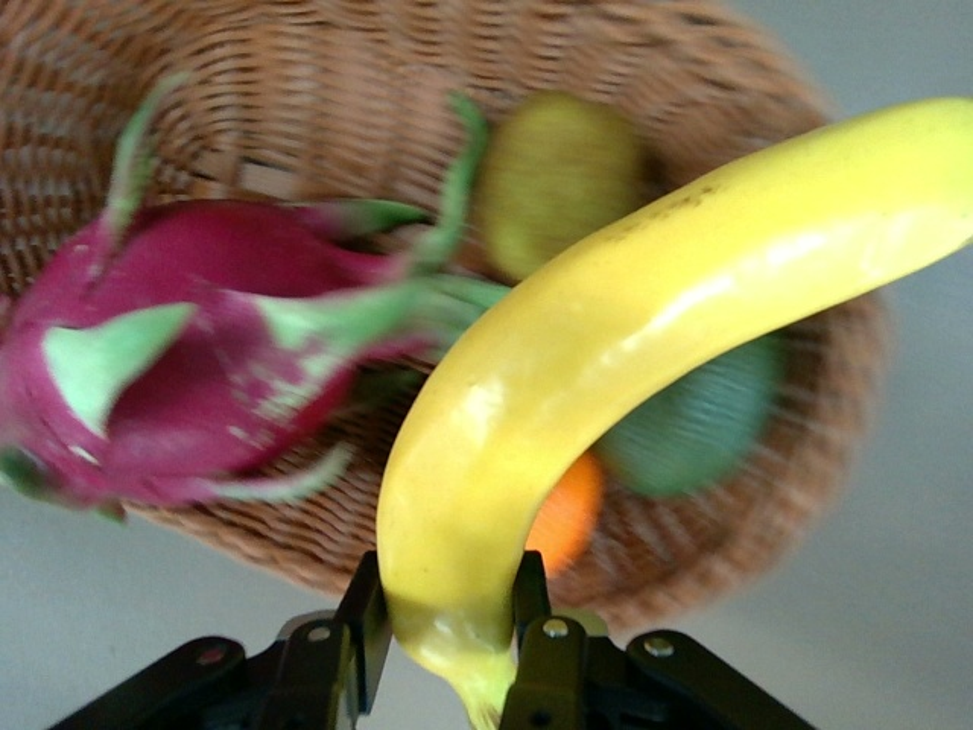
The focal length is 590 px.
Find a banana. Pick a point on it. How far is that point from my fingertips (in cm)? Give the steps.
Where the fingertips would meet: pixel (451, 581), depth ≈ 16.4 cm
Banana: pixel (640, 335), depth ≈ 10.9 cm
Ahead = object depth - fingertip depth = 10.9 - 16.4 = -5.5 cm
Right of the fingertips ≈ 3.9 cm
Down from the fingertips ≈ -6.6 cm
Straight-line distance = √(ahead² + right² + down²) = √((-5.5)² + 3.9² + (-6.6)²) = 9.4 cm
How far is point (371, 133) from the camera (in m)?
0.243
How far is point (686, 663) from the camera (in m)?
0.103
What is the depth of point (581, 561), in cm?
25.0
